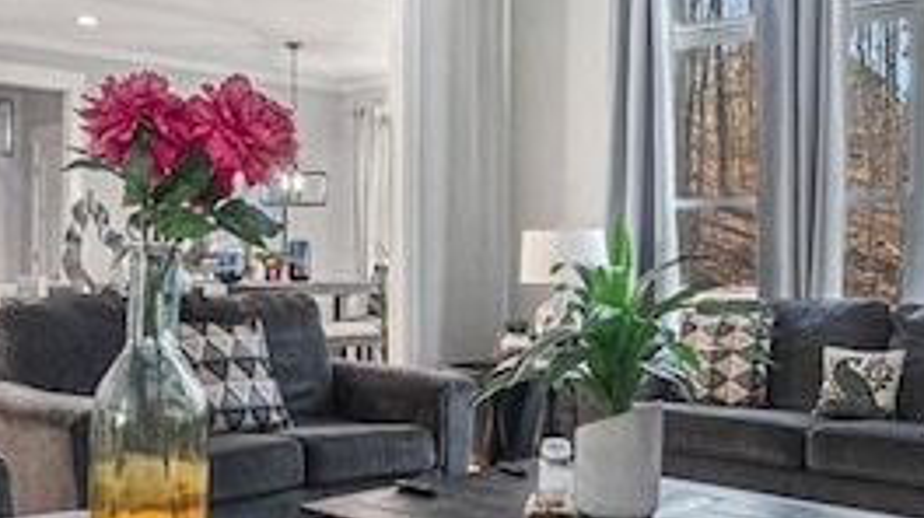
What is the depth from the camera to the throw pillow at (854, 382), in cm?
413.3
